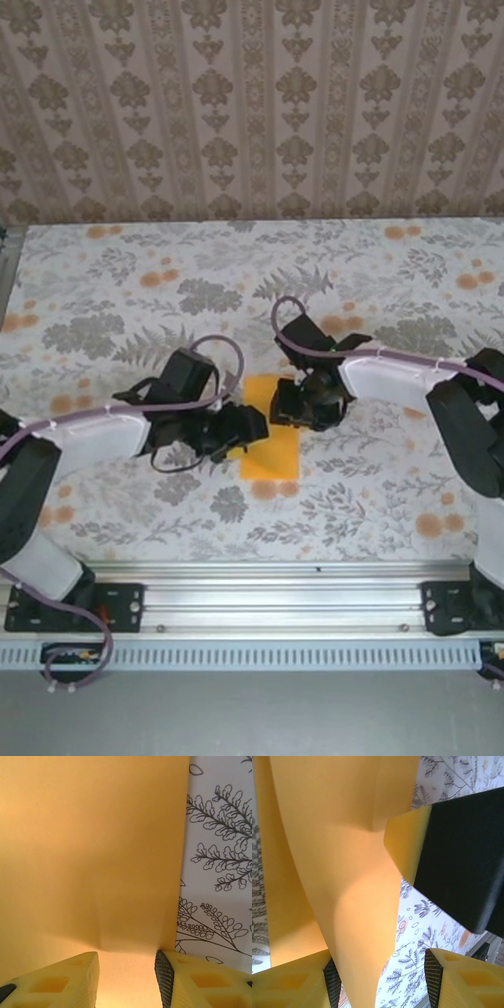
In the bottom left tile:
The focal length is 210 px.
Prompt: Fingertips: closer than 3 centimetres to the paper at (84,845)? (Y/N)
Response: N

